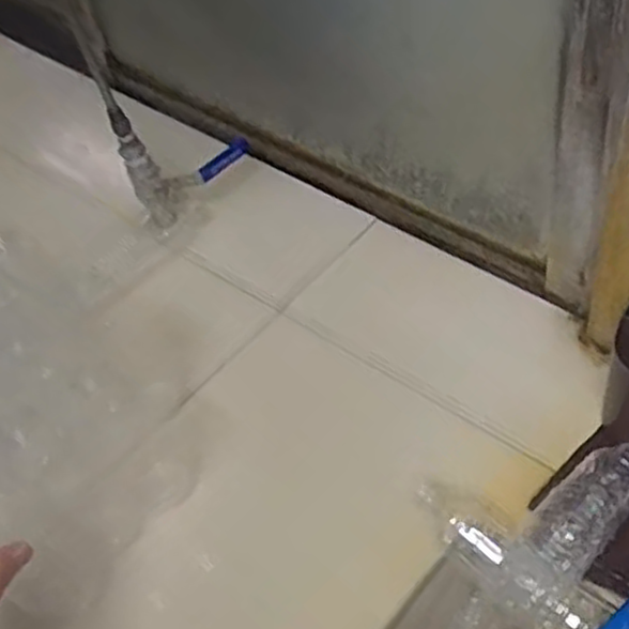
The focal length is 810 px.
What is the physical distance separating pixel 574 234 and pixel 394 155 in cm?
22.4

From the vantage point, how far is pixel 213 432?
0.765 m

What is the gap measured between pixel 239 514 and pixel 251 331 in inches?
7.36

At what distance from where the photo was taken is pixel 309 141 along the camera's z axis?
922mm

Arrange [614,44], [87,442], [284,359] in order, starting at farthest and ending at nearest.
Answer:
[284,359] > [87,442] > [614,44]

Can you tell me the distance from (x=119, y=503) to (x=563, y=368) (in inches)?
16.50

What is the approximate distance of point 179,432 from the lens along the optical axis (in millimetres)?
757

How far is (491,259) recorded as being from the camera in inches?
32.59

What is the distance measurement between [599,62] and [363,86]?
29.6 cm

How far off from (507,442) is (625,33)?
1.173 feet

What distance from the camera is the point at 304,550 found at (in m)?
0.716

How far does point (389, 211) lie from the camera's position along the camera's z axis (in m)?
0.909

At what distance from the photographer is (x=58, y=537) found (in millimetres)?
676

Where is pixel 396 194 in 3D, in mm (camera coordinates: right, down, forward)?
(93, -129, 896)

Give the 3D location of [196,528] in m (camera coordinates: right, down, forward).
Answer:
(-0.101, 0.189, 0.712)

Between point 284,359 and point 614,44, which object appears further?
point 284,359

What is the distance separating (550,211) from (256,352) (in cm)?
31.3

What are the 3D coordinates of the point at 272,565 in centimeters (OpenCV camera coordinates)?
(-3.6, 22.4, 71.3)

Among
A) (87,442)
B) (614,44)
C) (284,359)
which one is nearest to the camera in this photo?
(614,44)

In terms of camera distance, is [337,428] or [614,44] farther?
[337,428]

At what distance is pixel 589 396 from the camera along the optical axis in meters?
0.729

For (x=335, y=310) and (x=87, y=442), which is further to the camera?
(x=335, y=310)

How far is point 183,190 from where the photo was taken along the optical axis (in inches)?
35.35
